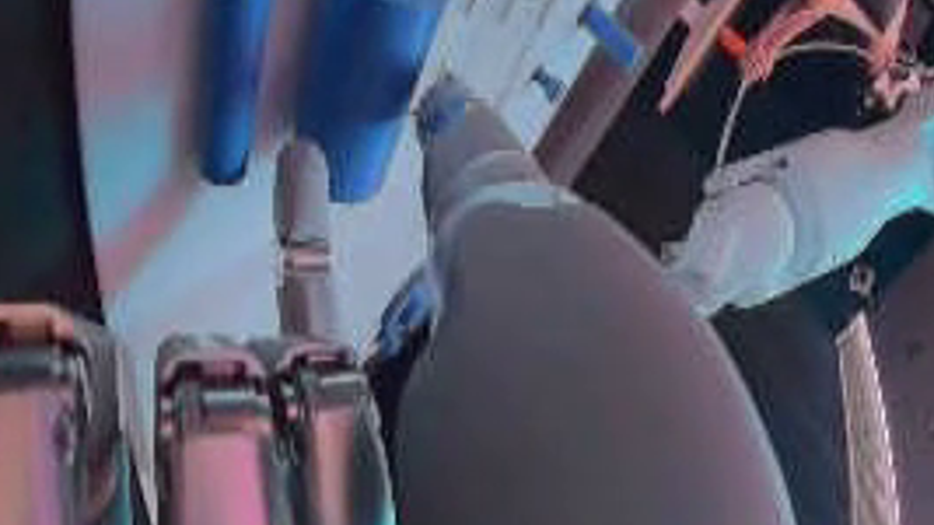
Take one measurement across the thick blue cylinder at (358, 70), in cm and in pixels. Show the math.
Physical span ≈ 3.2 cm
Opposite edges: (303, 52), (413, 88)
Span in the image = √((413 − 303)² + (88 − 52)²) = 116 px
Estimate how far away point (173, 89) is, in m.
0.11
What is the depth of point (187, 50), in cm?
10.5
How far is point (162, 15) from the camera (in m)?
0.09
